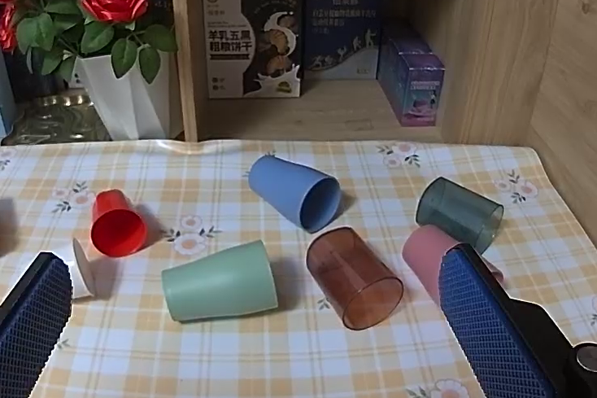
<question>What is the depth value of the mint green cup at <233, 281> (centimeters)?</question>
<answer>About 46.0 cm</answer>
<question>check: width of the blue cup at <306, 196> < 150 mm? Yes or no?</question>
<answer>Yes</answer>
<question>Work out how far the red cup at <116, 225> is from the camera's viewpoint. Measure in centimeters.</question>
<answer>About 57.4 cm</answer>
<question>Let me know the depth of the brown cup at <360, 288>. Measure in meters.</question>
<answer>About 0.441 m</answer>
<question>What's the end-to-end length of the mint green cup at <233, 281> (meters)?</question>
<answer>About 0.104 m</answer>
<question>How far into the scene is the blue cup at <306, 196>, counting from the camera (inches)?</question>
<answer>About 24.5 in</answer>
